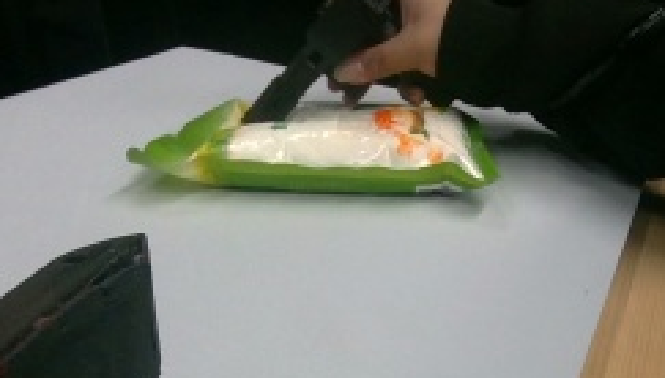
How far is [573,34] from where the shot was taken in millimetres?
363

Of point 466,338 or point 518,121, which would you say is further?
point 518,121

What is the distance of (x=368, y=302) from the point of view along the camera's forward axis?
278 millimetres

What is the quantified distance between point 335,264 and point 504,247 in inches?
3.77

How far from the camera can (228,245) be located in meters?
0.33

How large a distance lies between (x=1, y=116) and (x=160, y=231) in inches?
9.53

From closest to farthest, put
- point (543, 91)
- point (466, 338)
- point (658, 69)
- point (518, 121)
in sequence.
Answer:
1. point (466, 338)
2. point (658, 69)
3. point (543, 91)
4. point (518, 121)

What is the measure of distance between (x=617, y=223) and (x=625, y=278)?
0.04 m

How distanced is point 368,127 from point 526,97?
0.11m

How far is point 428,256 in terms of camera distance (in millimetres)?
315

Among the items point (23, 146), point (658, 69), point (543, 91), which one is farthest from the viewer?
point (23, 146)

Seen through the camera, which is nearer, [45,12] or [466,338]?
[466,338]

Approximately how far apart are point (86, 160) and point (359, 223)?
0.20 metres

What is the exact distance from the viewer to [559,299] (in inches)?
11.02

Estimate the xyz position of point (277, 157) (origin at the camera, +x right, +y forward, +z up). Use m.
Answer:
(-0.032, 0.367, 0.018)

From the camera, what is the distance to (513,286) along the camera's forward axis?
29.0 cm

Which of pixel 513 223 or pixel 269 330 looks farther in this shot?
pixel 513 223

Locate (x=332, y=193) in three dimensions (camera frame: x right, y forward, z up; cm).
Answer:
(0.1, 38.0, -0.3)

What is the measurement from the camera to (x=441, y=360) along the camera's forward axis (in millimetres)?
243

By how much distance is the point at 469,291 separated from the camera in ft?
0.94

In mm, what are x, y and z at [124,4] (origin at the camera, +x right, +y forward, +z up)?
(-502, 1540, 447)

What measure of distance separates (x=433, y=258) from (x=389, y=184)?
0.07 m

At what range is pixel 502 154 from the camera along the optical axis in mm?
437
